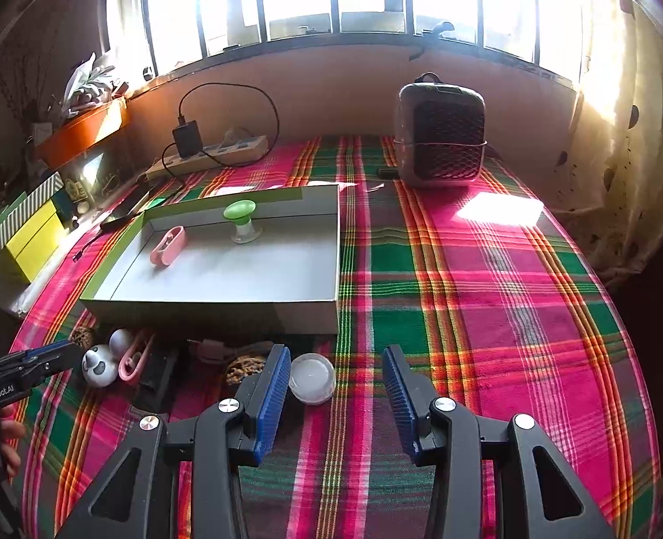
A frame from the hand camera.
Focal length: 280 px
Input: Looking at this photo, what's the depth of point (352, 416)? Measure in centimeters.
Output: 14.1 centimeters.
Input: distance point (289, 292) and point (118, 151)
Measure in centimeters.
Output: 62.9 centimeters.
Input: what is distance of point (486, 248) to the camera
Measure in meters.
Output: 0.236 meters.
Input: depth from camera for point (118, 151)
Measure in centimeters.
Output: 47.1 centimeters.
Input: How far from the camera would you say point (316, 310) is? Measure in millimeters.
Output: 164 millimeters.
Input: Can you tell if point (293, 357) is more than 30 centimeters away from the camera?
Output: Nope.
